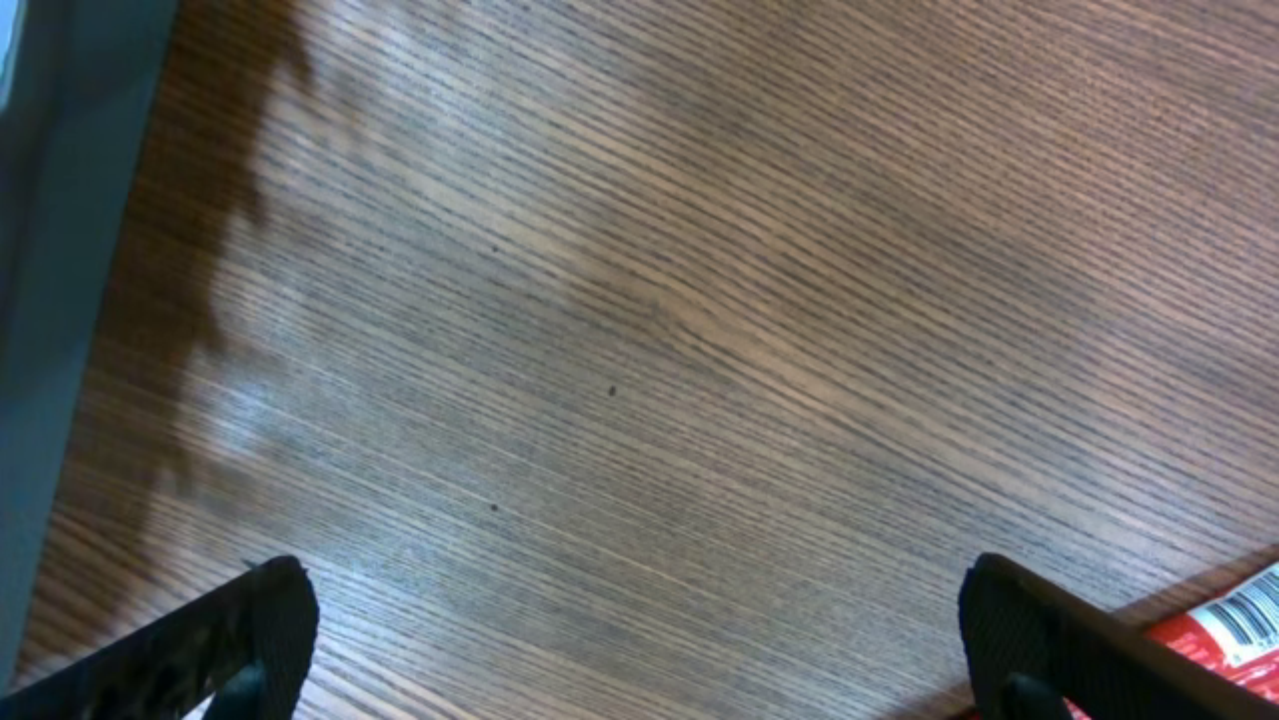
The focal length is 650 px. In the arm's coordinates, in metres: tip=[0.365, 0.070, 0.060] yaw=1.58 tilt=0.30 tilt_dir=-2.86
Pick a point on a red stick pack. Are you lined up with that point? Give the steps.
Red stick pack: pixel (1218, 625)
Going straight down, the gripper lands at: (662, 446)
Gap right in the image ≈ 0.138 m
Gap up in the image ≈ -0.039 m
Image right, in the arm's axes = (cos(yaw), sin(yaw)) = (cos(1.58), sin(1.58)) = (-0.009, 1.000)
Image up, in the arm's axes = (-sin(yaw), cos(yaw)) = (-1.000, -0.009)
Move = gap right * image right + gap up * image up = 0.138 * (-0.009, 1.000) + (-0.039) * (-1.000, -0.009) = (0.038, 0.138) m
New position = tip + move = (0.365, 0.070) + (0.038, 0.138) = (0.403, 0.208) m
Length of the move = sqrt(0.038^2 + 0.138^2) = 0.143 m
Lined up (within 0.02 m)? 0.143 >= 0.02, so no
